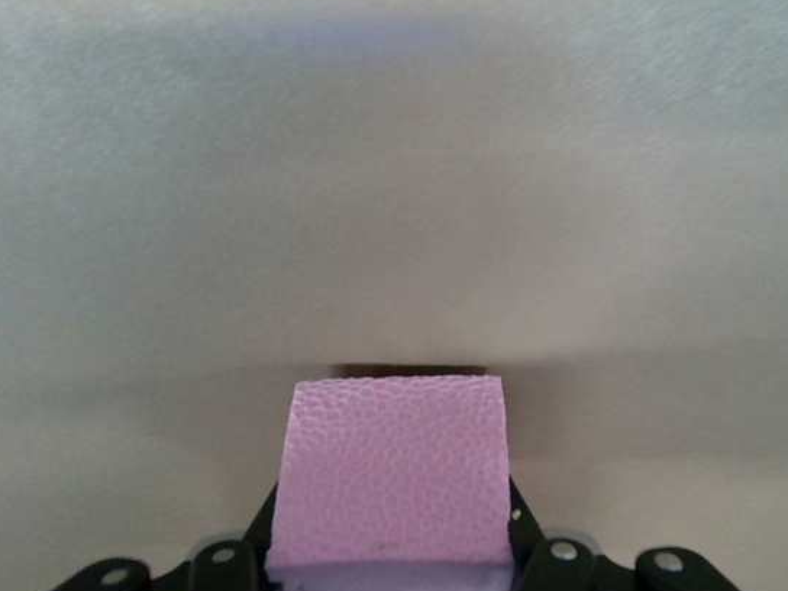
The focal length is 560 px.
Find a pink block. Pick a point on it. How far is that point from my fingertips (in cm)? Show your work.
Where the fingertips would meet: at (398, 494), depth ≈ 16.4 cm
Pink block: at (394, 470), depth ≈ 13.9 cm
Forward = object depth − fingertip depth = 13.9 − 16.4 = -2.5 cm
Right of the fingertips ≈ 0.1 cm
Down from the fingertips ≈ -1.5 cm
Straight-line distance = √(forward² + right² + down²) = √((-2.5)² + 0.1² + (-1.5)²) = 2.9 cm
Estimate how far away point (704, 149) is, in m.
0.144
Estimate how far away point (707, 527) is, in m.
0.191
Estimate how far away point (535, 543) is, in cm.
11.7
